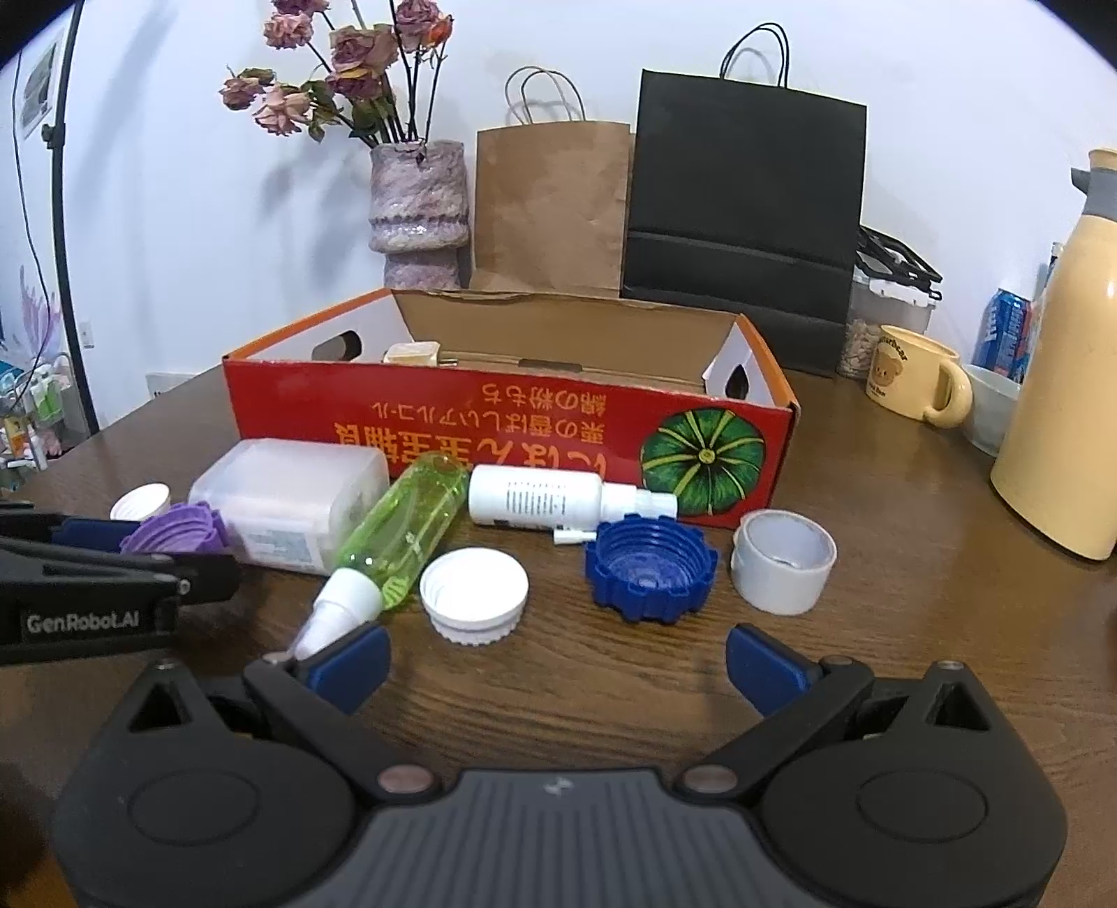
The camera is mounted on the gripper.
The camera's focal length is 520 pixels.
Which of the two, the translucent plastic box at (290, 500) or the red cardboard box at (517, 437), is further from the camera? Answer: The red cardboard box.
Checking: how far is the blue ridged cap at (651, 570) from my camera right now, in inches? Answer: 8.3 in.
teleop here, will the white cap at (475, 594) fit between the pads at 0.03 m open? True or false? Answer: False.
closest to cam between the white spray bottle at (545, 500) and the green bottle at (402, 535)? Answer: The green bottle.
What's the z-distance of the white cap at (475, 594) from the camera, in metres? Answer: 0.191 m.
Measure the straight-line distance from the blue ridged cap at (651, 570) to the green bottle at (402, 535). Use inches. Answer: 4.1 in.
